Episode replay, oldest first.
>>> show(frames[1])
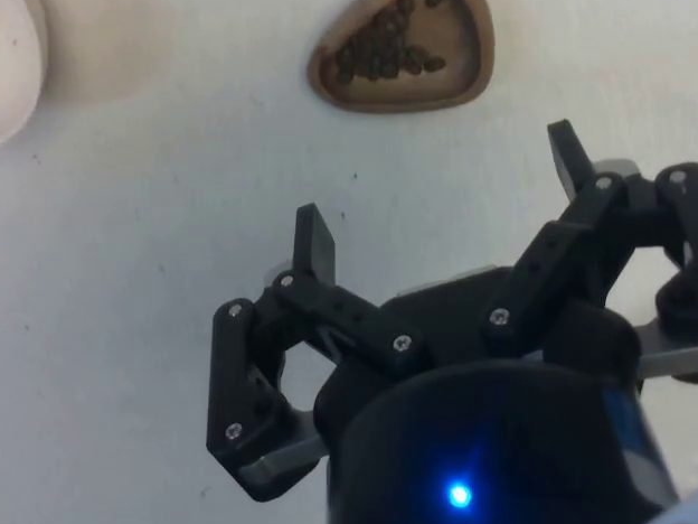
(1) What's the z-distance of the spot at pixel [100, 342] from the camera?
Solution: 499 mm.
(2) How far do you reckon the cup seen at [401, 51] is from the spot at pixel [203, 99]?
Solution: 113 mm.
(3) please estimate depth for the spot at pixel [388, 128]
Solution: 397 mm.
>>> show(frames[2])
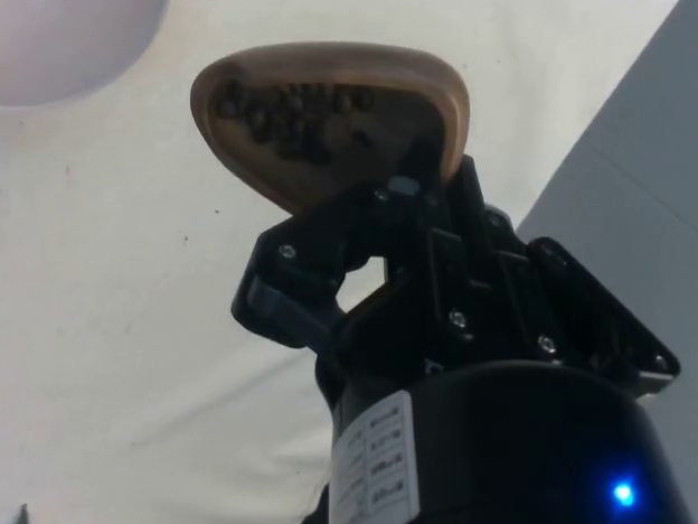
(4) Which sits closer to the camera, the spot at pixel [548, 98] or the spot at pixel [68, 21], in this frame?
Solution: The spot at pixel [68, 21].
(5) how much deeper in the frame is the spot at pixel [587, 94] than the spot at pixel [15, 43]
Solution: 312 mm.
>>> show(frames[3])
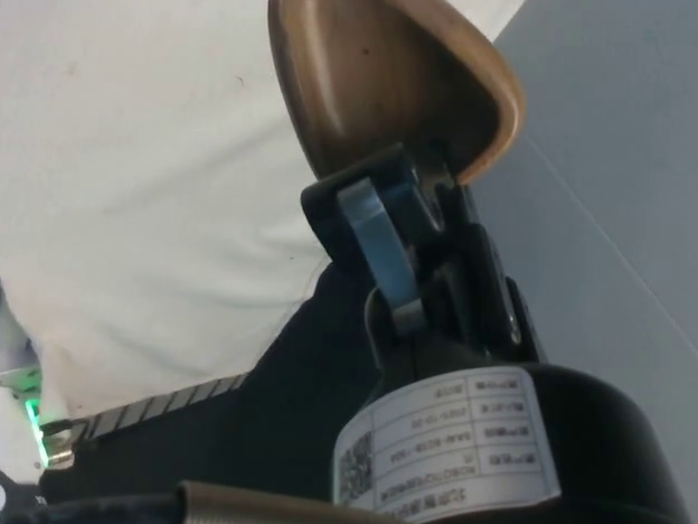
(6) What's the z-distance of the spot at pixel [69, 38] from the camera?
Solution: 425 mm.
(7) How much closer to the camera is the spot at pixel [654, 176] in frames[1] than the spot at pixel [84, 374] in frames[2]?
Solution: 101 mm.
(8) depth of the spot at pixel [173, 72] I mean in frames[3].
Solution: 491 mm.
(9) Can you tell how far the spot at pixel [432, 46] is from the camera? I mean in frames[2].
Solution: 474 mm.
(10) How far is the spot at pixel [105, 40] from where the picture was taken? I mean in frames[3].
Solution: 439 mm.
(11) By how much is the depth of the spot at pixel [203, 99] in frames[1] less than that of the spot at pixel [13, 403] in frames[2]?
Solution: 113 mm.
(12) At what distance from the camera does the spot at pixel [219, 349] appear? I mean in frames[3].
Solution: 995 mm.
